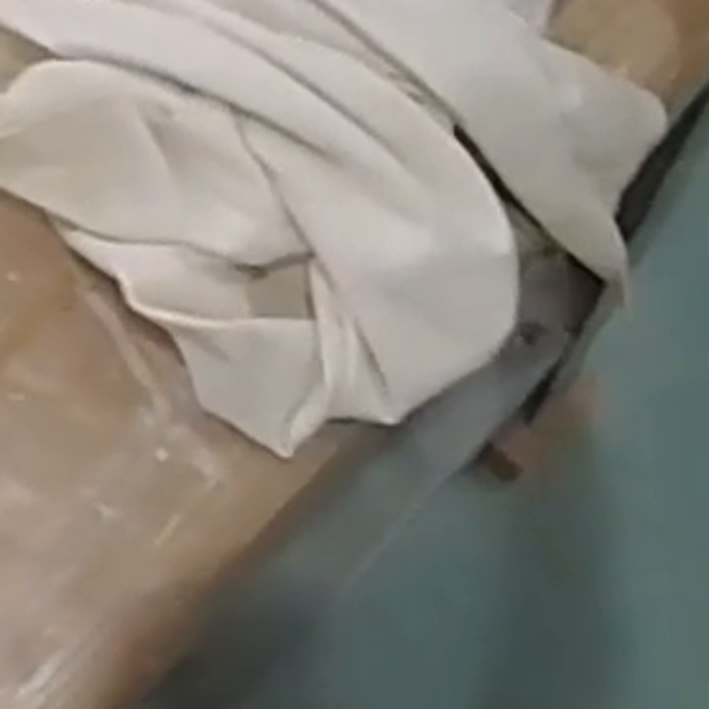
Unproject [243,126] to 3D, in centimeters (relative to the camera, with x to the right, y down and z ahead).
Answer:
(-3.2, -6.5, 42.9)

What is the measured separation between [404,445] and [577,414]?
29.8 centimetres

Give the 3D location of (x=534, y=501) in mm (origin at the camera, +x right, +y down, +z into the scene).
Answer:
(147, 121, 1257)

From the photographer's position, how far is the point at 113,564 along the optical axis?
43.2 cm

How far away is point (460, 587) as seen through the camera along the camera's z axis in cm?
122.0

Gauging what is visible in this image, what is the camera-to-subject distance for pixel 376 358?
43.0cm

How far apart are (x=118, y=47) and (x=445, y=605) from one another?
2.787 feet

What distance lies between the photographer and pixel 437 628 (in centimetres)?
120.7

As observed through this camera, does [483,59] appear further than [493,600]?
No

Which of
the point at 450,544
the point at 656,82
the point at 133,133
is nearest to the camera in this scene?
the point at 133,133

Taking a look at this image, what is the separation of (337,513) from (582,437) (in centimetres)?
33.1

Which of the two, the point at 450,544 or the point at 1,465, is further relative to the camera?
the point at 450,544

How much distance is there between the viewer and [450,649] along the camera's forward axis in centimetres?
120.7

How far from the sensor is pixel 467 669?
121.1 centimetres

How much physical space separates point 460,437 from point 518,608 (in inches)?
10.45

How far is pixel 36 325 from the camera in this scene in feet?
1.47

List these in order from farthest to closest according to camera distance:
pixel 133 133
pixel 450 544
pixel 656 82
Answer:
pixel 450 544 → pixel 656 82 → pixel 133 133

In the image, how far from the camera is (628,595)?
1.27 metres

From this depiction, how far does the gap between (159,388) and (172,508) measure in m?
0.04

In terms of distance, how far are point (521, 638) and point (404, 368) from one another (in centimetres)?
84.2

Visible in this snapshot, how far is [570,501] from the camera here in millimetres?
1266

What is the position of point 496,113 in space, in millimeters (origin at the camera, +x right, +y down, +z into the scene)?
(41, -70, 446)

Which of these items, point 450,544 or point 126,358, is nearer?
point 126,358
